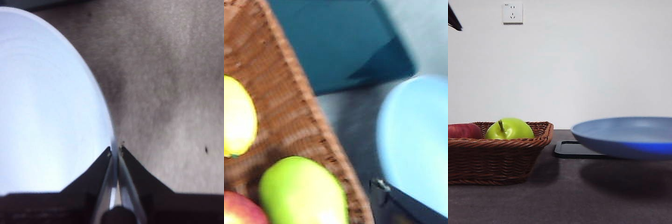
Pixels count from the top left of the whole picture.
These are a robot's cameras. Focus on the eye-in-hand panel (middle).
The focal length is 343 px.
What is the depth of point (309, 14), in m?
0.483
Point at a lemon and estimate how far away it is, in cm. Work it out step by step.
Position in the image: (224, 116)
Edges: (224, 74), (224, 156)
Apparent span = 156 - 74 = 82 px
Physical span ≈ 7.5 cm
Distance from the camera = focal length × physical span / apparent span = 343 × 7.5 / 82 = 31.4 cm
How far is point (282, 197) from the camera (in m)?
0.279
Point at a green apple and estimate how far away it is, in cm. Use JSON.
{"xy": [305, 204], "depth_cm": 27.3}
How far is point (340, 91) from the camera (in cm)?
45.3
